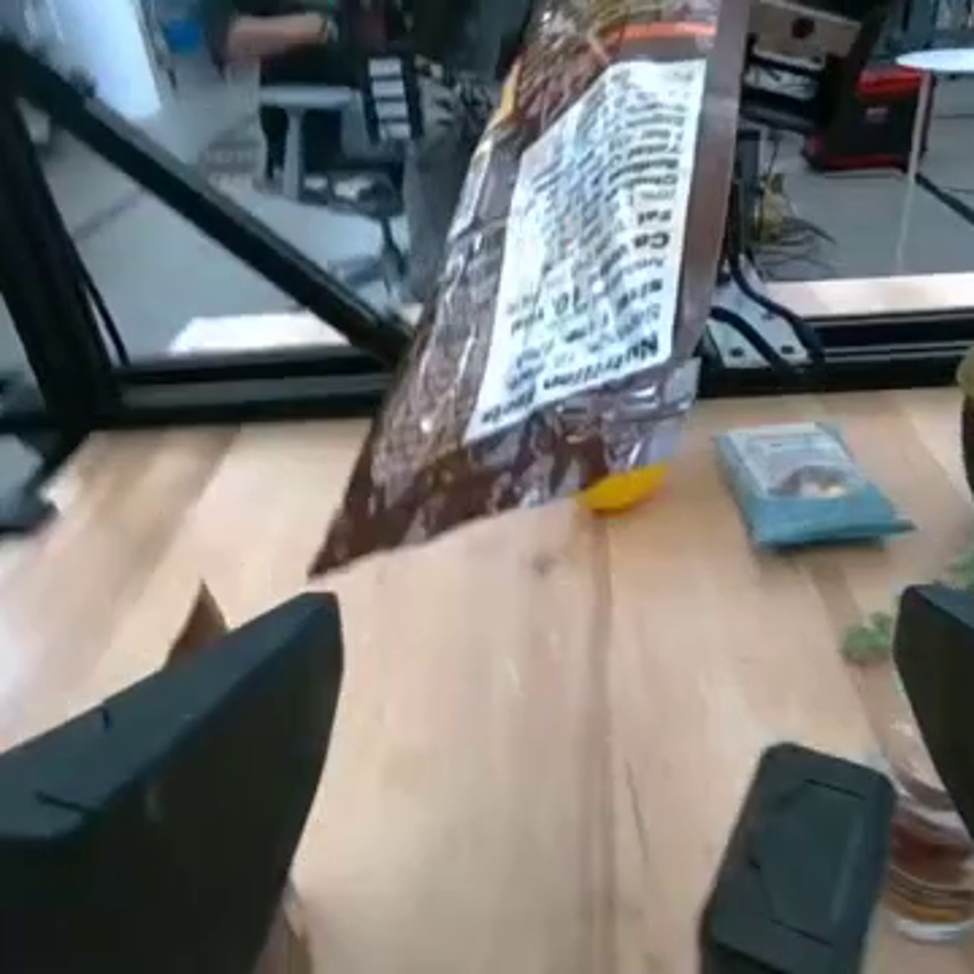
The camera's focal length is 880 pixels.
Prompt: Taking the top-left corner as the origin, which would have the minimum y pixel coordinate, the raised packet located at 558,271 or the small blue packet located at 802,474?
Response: the raised packet

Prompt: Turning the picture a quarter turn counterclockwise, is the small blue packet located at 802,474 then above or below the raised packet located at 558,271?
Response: above

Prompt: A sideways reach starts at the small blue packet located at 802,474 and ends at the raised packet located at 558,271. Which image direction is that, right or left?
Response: left

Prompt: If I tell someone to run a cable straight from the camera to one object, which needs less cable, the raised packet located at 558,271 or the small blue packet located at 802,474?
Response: the raised packet

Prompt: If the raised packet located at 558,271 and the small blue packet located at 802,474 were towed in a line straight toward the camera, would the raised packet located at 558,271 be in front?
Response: yes

